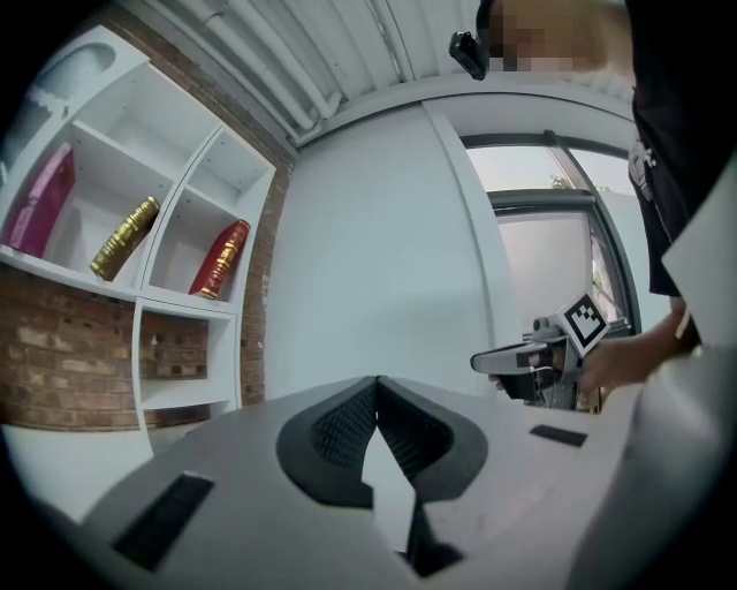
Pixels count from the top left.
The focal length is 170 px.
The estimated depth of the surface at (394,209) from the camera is 0.736 metres.
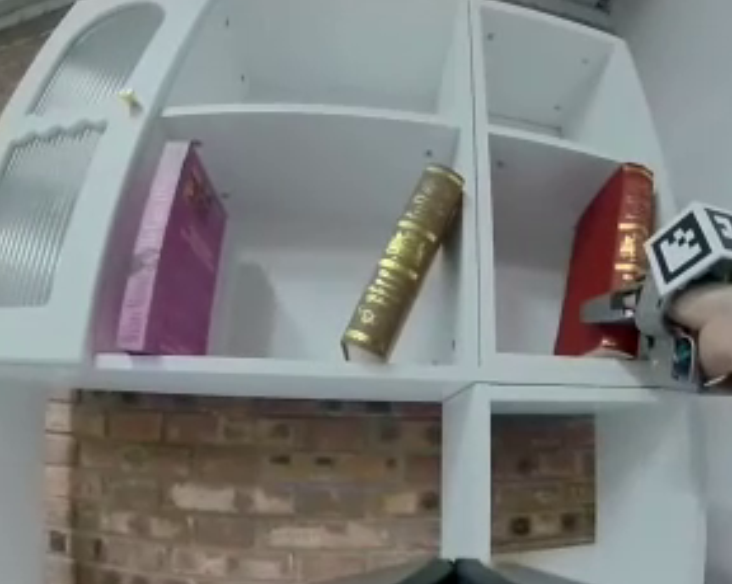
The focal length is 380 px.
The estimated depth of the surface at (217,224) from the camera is 0.552 metres.
